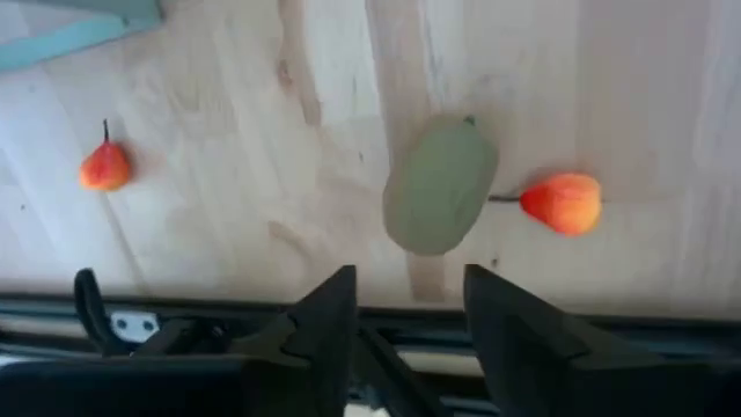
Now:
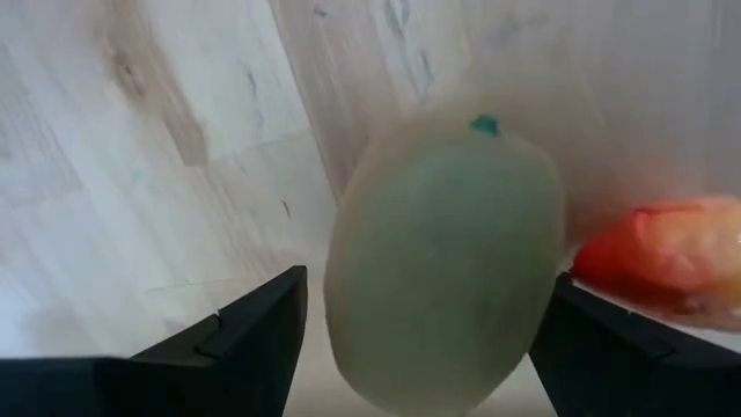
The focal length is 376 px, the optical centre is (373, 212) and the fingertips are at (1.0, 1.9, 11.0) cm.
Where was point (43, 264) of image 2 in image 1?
[197, 178]
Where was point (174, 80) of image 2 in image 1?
[311, 78]
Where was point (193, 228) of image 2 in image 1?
[302, 163]
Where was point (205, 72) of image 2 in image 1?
[330, 76]
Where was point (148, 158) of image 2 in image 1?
[285, 120]
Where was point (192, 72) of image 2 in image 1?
[322, 75]
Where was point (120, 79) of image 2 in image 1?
[279, 75]
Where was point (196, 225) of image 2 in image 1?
[304, 161]
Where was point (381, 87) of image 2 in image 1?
[422, 97]
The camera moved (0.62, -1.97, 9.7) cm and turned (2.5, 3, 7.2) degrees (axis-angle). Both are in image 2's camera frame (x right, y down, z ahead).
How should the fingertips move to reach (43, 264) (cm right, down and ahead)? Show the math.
In image 1: (197, 178)
Lens distortion: small
Without the rotation = (197, 178) rotated by (-2.5, -3, -7.2) degrees = (171, 218)
Disparity in x = 171 − 43 = 128 px
Pixels from centre = 171 − 373 = -202 px
Depth = (focal length × move right − pixels from centre × move ahead) / disparity = (376 × 0.62 − (-202) × 9.7) / 128 = (233.12 − (-1959.4)) / 128 = 2192.52 / 128 = 17.1 cm
Right of the camera ≈ -15.3 cm
Down from the camera ≈ 2.4 cm
Offset = (right, down, depth) − fingertips = (-15.3, 2.4, 17.1) − (1.0, 1.9, 11.0) = (-16.3, 0.5, 6.1) cm
Between the fingers? no
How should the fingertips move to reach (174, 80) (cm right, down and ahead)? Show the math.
In image 1: (311, 78)
Lens distortion: small
Without the rotation = (311, 78) rotated by (-2.5, -3, -7.2) degrees = (276, 105)
Disparity in x = 276 − 174 = 102 px
Pixels from centre = 276 − 373 = -97 px
Depth = (focal length × move right − pixels from centre × move ahead) / disparity = (376 × 0.62 − (-97) × 9.7) / 102 = (233.12 − (-940.9)) / 102 = 1174.02 / 102 = 11.5 cm
Right of the camera = (x − centre x) × depth / focal length = (174 − 373) × 11.5 / 376 = -6.1 cm
Down from the camera = (y − centre y) × depth / focal length = (80 − 212) × 11.5 / 376 = -4.0 cm
Offset = (right, down, depth) − fingertips = (-6.1, -4.0, 11.5) − (1.0, 1.9, 11.0) = (-7.1, -5.9, 0.5) cm
Between the fingers? no
